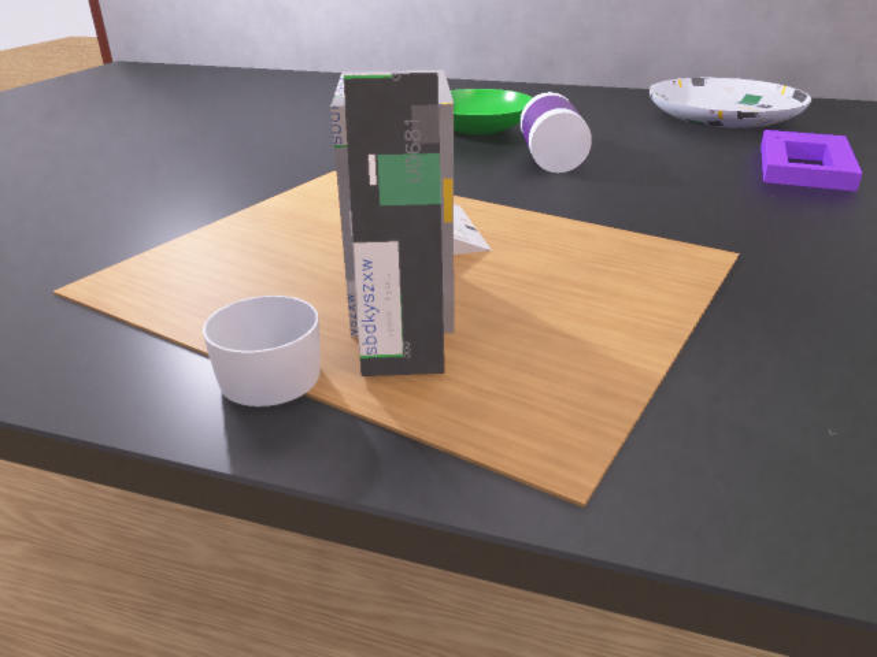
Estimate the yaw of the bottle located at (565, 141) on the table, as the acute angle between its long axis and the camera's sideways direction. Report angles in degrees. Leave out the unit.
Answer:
89
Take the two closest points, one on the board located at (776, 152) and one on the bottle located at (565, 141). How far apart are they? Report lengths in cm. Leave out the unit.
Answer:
15.9
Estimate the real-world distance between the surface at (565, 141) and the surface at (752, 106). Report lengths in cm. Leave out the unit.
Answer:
36.8
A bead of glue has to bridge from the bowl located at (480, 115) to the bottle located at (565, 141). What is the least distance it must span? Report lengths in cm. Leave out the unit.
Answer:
0.6
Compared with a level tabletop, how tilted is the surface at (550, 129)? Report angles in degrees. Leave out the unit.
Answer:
90
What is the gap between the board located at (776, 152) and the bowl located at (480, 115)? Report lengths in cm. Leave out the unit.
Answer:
24.2
